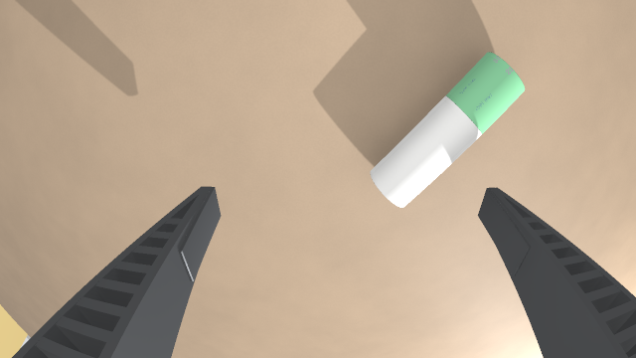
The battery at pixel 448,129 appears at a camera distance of 10.4 centimetres.
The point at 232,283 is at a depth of 17.9 centimetres.
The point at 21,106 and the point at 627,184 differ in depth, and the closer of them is the point at 21,106.
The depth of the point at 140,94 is 11.7 centimetres.
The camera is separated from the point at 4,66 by 10.2 centimetres.
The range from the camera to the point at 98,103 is 11.8 centimetres.
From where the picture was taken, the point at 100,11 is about 9.6 centimetres away.
